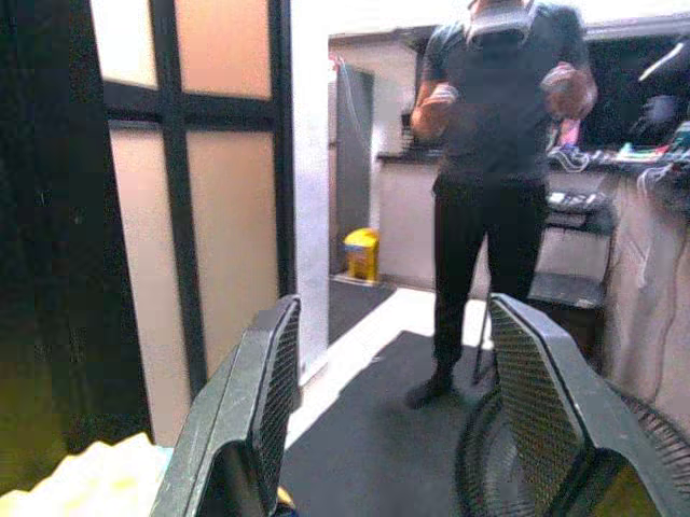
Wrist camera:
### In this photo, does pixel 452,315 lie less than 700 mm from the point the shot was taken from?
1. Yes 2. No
2.

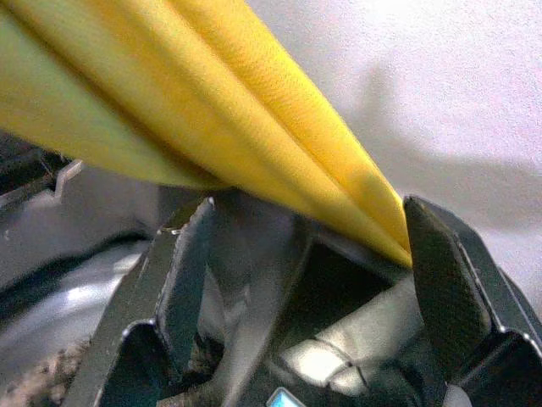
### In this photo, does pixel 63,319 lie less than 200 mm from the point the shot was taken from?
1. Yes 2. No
2.

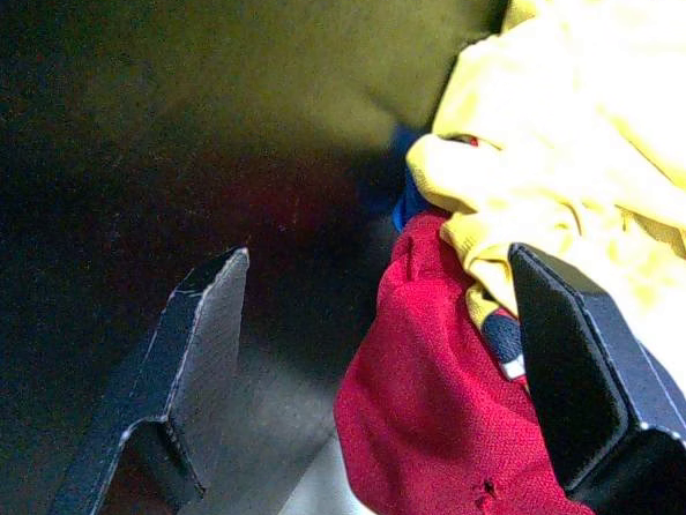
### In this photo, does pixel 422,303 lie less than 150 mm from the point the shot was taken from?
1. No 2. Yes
1.

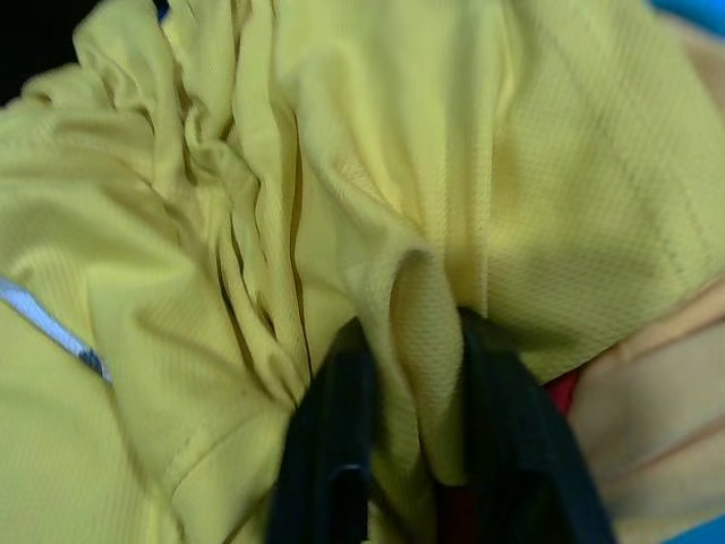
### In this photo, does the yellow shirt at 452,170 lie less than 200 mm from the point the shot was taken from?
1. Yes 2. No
1.

